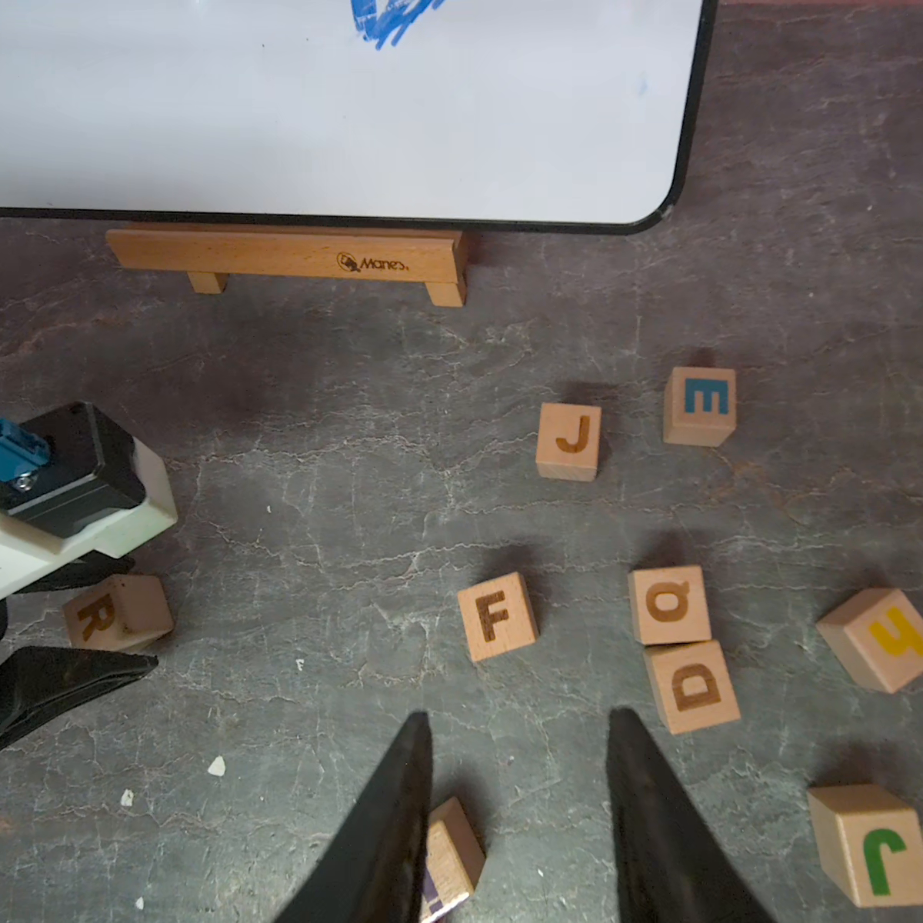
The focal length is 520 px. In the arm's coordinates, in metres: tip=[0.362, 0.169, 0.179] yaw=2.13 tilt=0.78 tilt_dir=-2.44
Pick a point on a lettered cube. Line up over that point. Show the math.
Lettered cube: at (879, 636)
Going straight down, the gripper lands at: (564, 675)
Offset right in the image ≈ 0.132 m
Offset up in the image ≈ 0.018 m
Image right, in the arm's axes = (cos(yaw), sin(yaw)) = (cos(2.13), sin(2.13)) = (-0.531, 0.848)
Image up, in the arm's axes = (-sin(yaw), cos(yaw)) = (-0.848, -0.531)
Move = offset right × image right + offset up × image up = 0.132 × (-0.531, 0.848) + 0.018 × (-0.848, -0.531) = (-0.085, 0.102) m
Target = tip + move = (0.362, 0.169) + (-0.085, 0.102) = (0.277, 0.271) m
Distance to move = √((-0.085)² + 0.102²) = 0.133 m
Lined up before moving (within 0.02 m)? 0.133 ≥ 0.02, so no
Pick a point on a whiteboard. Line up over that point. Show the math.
Whiteboard: at (300, 110)
Going straight down, the gripper lands at: (564, 675)
Offset right in the image ≈ -0.107 m
Offset up in the image ≈ 0.225 m
Image right, in the arm's axes = (cos(yaw), sin(yaw)) = (cos(2.13), sin(2.13)) = (-0.531, 0.848)
Image up, in the arm's axes = (-sin(yaw), cos(yaw)) = (-0.848, -0.531)
Move = offset right × image right + offset up × image up = -0.107 × (-0.531, 0.848) + 0.225 × (-0.848, -0.531) = (-0.134, -0.210) m
Target = tip + move = (0.362, 0.169) + (-0.134, -0.210) = (0.228, -0.041) m
Distance to move = √((-0.134)² + (-0.210)²) = 0.249 m
Lined up before moving (within 0.02 m)? 0.249 ≥ 0.02, so no
